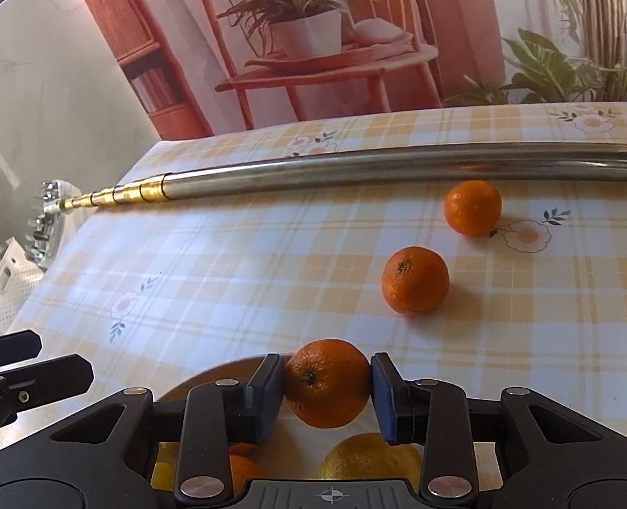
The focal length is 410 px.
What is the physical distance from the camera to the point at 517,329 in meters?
0.206

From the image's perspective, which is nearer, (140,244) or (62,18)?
(140,244)

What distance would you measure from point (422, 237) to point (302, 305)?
93 mm

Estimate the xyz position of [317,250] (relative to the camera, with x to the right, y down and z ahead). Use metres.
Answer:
(0.003, -0.003, 0.306)

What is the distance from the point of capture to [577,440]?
63 millimetres

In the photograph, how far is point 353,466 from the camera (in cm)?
13.3

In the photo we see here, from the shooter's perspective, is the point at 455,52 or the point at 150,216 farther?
the point at 455,52

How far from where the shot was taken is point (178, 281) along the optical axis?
0.338 m

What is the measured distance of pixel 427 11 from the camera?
1.905ft

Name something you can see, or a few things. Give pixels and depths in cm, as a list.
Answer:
- yellowish citrus fruit [369,458]: 13.4 cm
- long metal telescopic pole [403,168]: 31.4 cm
- checked tablecloth [600,323]: 18.6 cm
- orange [327,390]: 12.7 cm

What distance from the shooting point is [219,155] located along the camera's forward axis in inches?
19.31

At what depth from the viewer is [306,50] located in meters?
0.715

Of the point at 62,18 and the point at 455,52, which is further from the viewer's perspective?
the point at 62,18

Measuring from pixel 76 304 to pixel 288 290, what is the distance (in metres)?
0.238

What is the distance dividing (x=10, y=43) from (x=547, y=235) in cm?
139.2

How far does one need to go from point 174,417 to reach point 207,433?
1.9 cm

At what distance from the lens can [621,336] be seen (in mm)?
175

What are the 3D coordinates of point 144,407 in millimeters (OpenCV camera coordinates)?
(-37, 33, 82)
